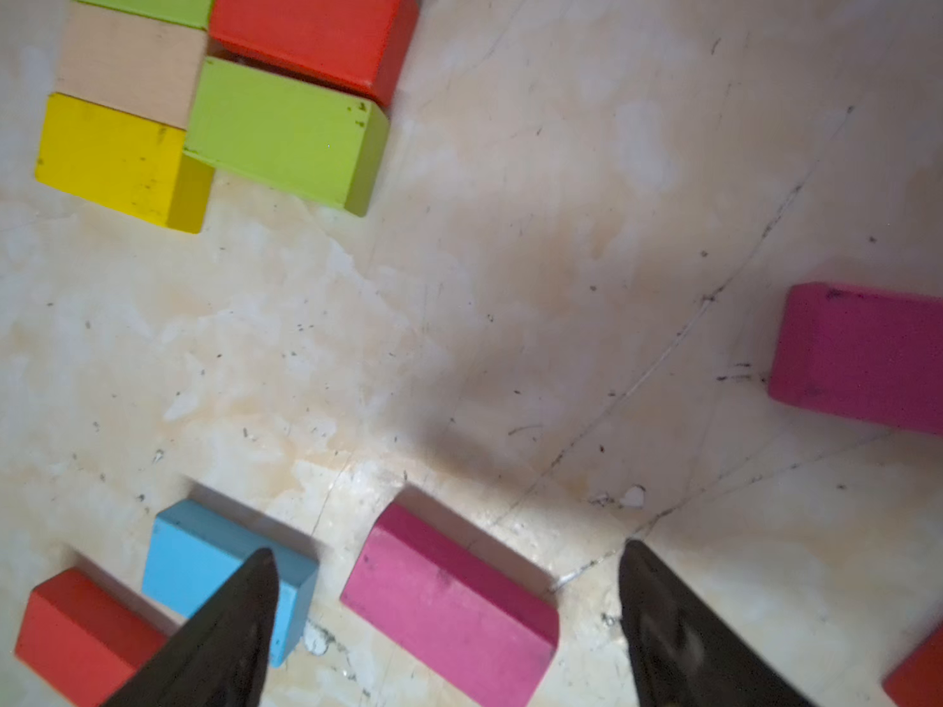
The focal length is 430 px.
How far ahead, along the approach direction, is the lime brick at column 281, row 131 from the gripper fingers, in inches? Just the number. 3
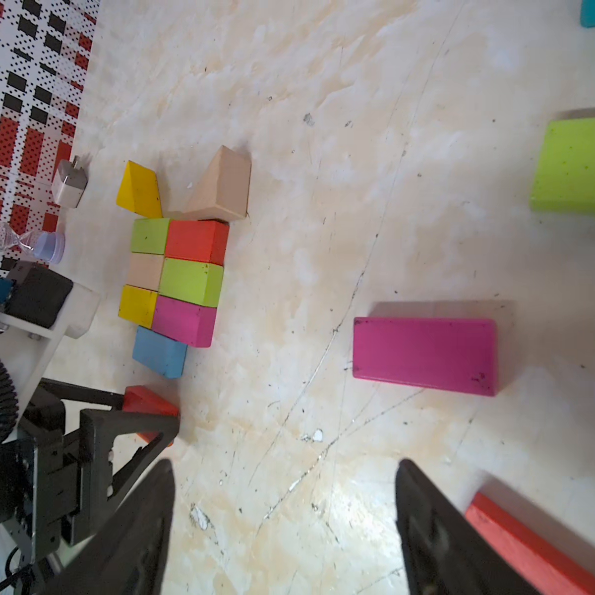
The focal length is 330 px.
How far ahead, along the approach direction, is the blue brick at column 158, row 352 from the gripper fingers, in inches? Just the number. 6
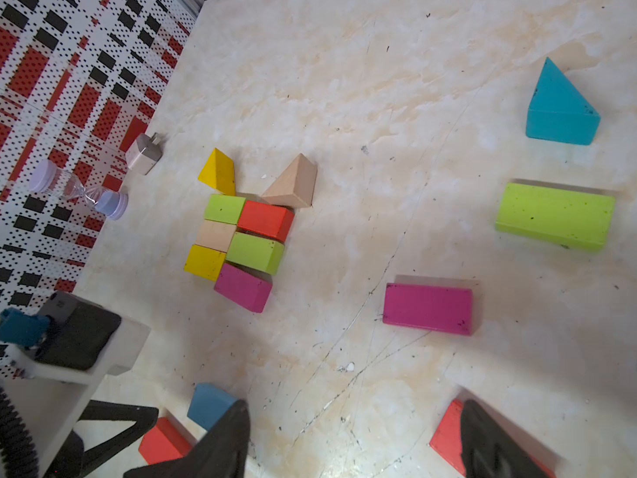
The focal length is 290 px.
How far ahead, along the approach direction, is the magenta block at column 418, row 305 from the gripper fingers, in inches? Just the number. 4
